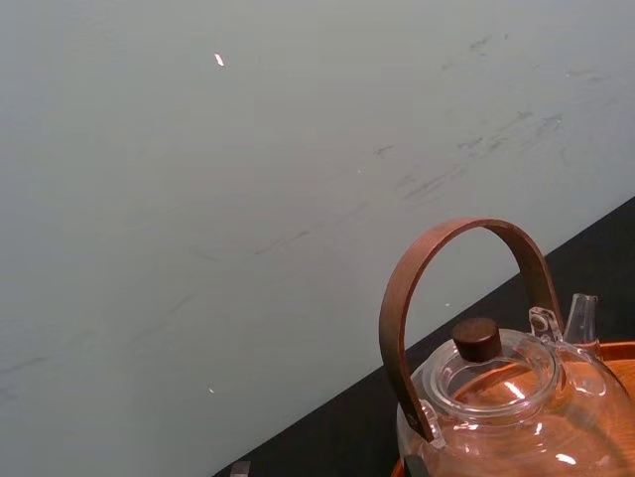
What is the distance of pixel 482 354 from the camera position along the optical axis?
0.211 metres

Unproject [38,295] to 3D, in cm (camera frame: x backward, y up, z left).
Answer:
(-35.5, -5.2, 25.7)

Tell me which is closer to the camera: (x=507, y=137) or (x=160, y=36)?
(x=160, y=36)

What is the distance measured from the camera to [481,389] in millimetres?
224

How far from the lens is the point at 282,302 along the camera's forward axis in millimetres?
415

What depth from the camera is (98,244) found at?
360mm

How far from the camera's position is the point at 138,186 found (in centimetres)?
36.0

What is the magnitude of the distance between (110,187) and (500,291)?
42.5 cm

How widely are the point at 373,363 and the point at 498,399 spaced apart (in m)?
0.253

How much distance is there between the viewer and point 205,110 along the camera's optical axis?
36.2 cm

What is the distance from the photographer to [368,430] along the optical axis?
0.368 metres

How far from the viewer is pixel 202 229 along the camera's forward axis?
380mm

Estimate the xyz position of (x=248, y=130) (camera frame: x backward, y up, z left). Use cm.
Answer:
(-37.5, 10.3, 6.9)

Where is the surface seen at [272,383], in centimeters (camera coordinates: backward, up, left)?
(-43.0, -15.8, 5.3)

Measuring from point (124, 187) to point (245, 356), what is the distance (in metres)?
0.206

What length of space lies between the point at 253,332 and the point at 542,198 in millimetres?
377

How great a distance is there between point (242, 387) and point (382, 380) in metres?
0.151

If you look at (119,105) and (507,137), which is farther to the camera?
(507,137)

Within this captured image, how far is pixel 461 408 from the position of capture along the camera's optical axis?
0.213 m

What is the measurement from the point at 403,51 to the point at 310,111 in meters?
0.117
